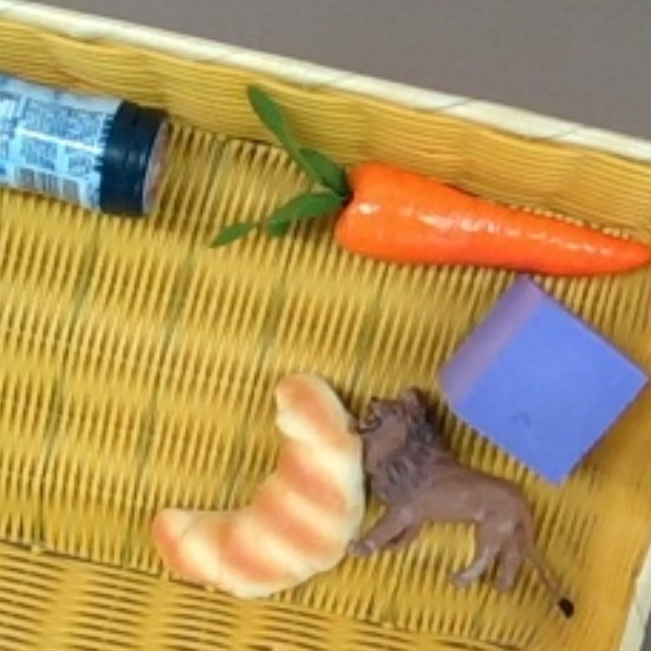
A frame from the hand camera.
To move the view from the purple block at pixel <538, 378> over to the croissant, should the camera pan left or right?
Left.
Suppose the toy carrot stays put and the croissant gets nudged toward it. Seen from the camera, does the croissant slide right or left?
Right.
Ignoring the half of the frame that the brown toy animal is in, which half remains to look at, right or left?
Left.
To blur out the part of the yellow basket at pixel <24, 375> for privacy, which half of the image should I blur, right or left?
Left.
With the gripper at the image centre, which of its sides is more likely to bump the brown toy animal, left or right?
Right.
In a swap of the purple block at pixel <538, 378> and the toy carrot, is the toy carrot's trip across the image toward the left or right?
Right.
